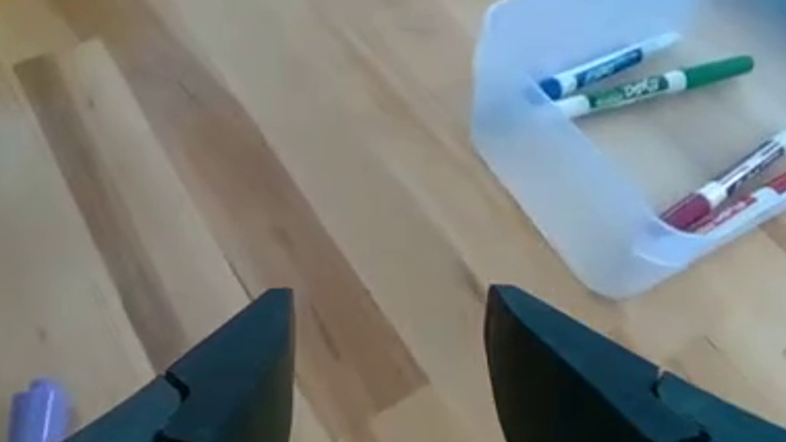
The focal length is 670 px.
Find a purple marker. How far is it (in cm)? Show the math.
Position in the image: (38, 416)
Edge pixels: (11, 417), (69, 417)
Span in the image = 69 - 11 = 58 px
Actual span: about 1.8 cm
Distance from the camera = focal length * actual span / span in the image = 670 * 1.8 / 58 = 20.8 cm
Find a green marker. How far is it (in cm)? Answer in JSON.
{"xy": [716, 71], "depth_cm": 34.7}
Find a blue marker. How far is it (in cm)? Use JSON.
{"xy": [600, 69], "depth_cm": 34.0}
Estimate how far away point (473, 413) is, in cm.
24.9
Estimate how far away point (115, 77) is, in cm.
32.7
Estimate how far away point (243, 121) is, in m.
0.318
